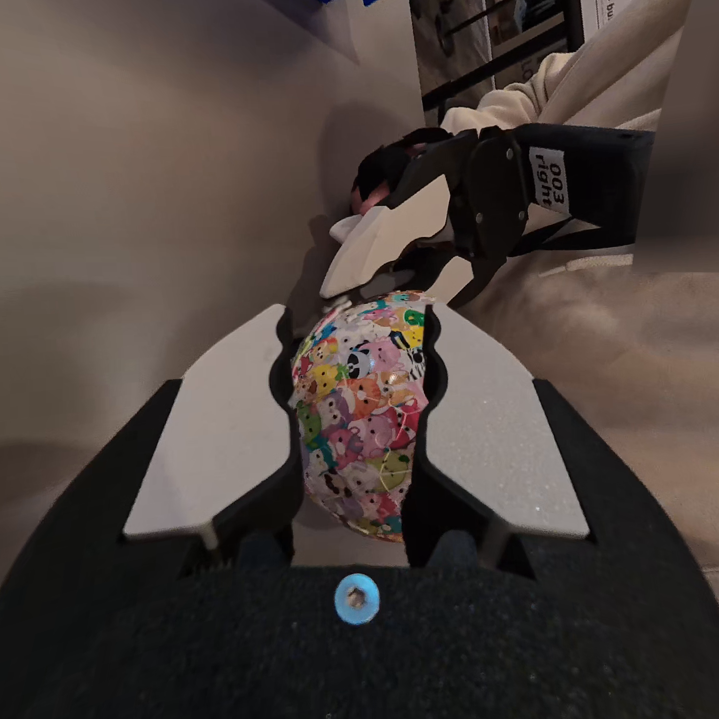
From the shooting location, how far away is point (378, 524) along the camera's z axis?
0.162 m

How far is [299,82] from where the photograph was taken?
0.855ft

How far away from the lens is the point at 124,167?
0.166 meters

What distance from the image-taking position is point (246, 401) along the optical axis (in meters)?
0.086

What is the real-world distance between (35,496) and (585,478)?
173mm

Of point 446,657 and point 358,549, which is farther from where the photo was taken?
point 358,549

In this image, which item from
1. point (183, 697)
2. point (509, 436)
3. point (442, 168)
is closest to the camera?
point (183, 697)

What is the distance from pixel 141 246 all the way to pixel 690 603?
0.205 metres

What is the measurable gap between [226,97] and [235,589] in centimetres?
24.9

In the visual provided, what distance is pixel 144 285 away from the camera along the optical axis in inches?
6.75

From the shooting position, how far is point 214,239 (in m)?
0.201

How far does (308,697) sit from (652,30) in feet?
1.461

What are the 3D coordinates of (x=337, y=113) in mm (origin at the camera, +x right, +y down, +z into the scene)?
(-18, -202, 296)

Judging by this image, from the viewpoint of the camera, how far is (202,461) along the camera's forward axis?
0.241 feet

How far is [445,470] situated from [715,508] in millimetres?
289

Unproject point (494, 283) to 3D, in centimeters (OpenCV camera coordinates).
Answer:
(13.5, -7.7, 37.0)

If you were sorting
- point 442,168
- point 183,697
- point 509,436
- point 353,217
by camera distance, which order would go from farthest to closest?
point 353,217 > point 442,168 > point 509,436 > point 183,697

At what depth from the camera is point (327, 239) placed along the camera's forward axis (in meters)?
0.277

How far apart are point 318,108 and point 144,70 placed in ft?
0.447

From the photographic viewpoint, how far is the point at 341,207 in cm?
29.4

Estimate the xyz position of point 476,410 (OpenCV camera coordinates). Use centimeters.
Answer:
(2.6, 1.1, 8.3)

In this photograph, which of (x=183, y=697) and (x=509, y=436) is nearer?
(x=183, y=697)
